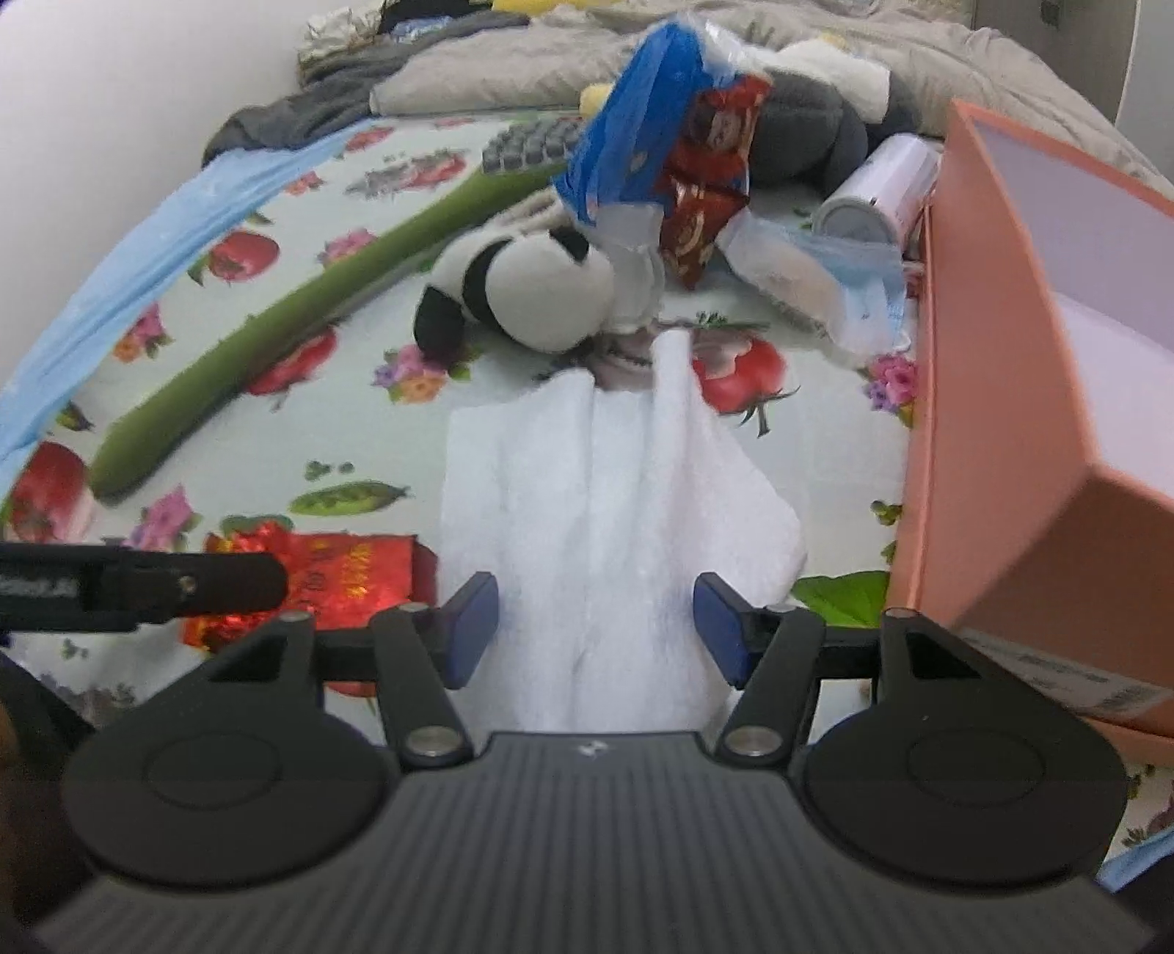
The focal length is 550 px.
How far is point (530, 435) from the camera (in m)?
0.220
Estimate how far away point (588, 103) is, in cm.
36.6
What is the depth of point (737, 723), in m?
0.065
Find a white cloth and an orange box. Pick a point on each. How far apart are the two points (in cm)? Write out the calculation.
White cloth: pixel (593, 501), depth ≈ 19.6 cm
Orange box: pixel (1037, 525), depth ≈ 7.8 cm
Difference in the image plane ≈ 8.5 cm
Depth difference = 19.6 - 7.8 = 11.8 cm
Distance = sqrt(difference in the image plane^2 + depth difference^2) = sqrt(8.5^2 + 11.8^2) = 14.5 cm
